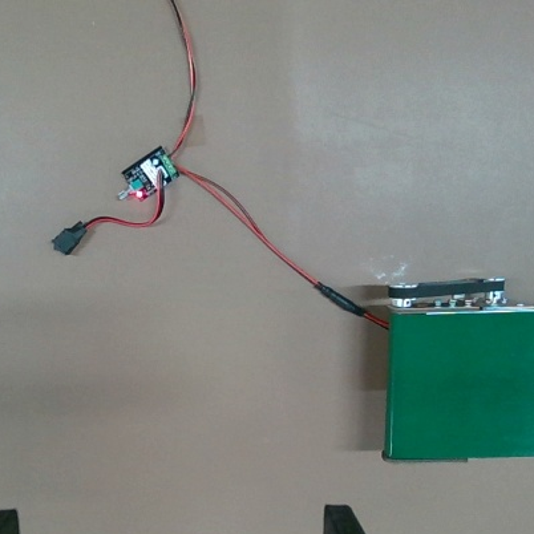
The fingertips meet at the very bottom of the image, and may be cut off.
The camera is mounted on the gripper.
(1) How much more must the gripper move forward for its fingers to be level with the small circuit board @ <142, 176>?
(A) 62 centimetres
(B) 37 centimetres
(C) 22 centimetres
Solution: B
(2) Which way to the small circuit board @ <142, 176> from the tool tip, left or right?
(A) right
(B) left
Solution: B
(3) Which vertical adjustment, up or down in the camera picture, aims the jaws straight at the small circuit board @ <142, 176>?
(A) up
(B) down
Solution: A
